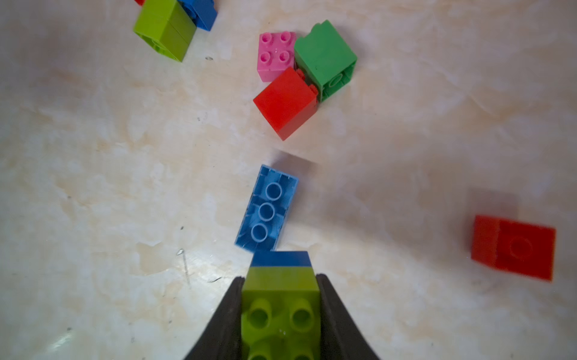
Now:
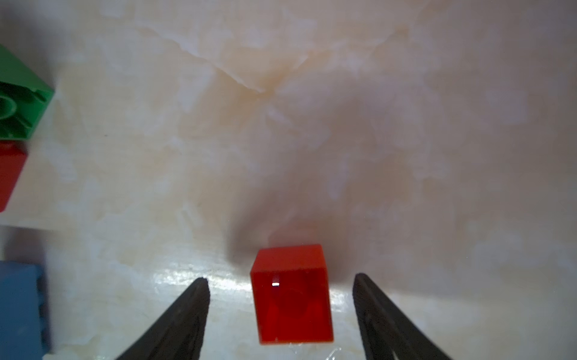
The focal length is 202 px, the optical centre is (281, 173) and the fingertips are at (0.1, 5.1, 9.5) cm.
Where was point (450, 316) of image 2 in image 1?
out of view
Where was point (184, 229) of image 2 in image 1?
[413, 187]
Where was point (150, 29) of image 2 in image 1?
[427, 63]
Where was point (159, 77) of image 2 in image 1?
[425, 91]
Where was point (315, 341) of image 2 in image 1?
[535, 276]
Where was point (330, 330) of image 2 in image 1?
[549, 272]
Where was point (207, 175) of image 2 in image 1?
[442, 157]
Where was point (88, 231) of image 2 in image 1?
[339, 169]
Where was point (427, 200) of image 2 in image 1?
out of view
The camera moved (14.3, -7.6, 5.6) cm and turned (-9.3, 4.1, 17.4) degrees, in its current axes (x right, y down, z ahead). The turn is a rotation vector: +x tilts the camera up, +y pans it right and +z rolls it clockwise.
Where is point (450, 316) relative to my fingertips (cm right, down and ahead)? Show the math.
Match in image 1: out of view, so can't triangulate
Depth ≈ 10.3 cm
Right of the camera ≈ 8.6 cm
Down from the camera ≈ 6.8 cm
From the fingertips = (right, down, depth) - fingertips = (8.6, 6.8, 10.3) - (0.1, 5.1, 9.5) = (8.5, 1.7, 0.8) cm
Between the fingers? no
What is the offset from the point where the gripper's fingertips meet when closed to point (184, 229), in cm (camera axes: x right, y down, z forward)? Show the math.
Match in image 1: (413, 187)
Lens distortion: small
Corrected for the turn = (413, 187) rotated by (9.3, -4.1, -17.4) degrees = (389, 118)
Parallax in x = 389 - 184 = 205 px
Pixels from centre = 389 - 281 = 108 px
Depth = (focal length · move right - pixels from centre · move ahead) / parallax = (202 · 14.3 - 108 · 5.6) / 205 = (2888.6 - 604.8) / 205 = 2283.8 / 205 = 11.1 cm
Right of the camera ≈ -5.3 cm
Down from the camera ≈ 2.9 cm
From the fingertips = (right, down, depth) - fingertips = (-5.3, 2.9, 11.1) - (0.1, 5.1, 9.5) = (-5.4, -2.2, 1.6) cm
Between the fingers? no
